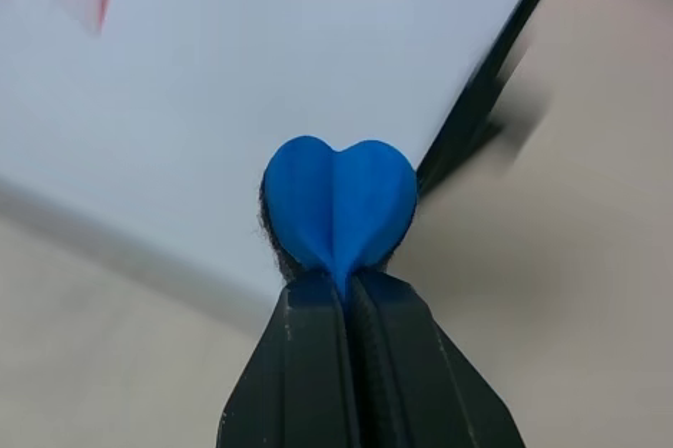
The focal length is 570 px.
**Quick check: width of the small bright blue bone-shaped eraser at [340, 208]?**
29 mm

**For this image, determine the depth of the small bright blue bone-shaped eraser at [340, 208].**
105 mm

